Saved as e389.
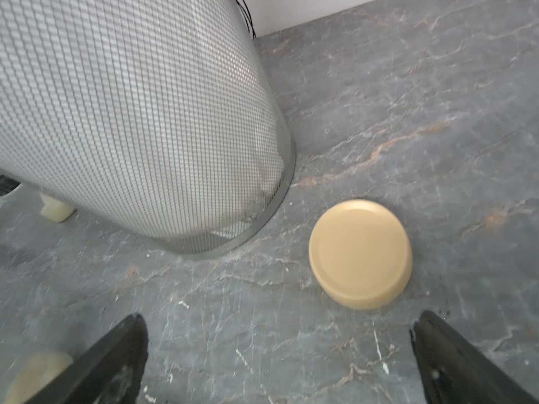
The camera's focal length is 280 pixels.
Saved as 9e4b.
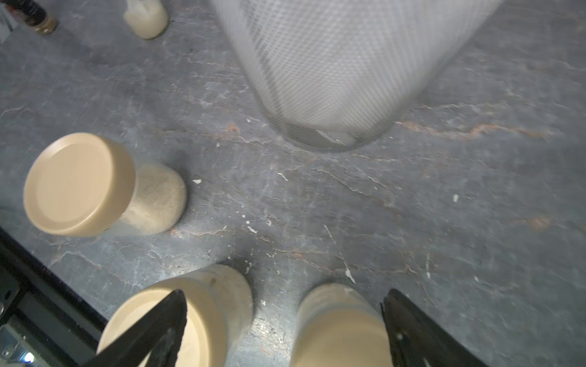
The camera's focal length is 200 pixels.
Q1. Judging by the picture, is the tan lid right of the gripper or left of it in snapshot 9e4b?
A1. left

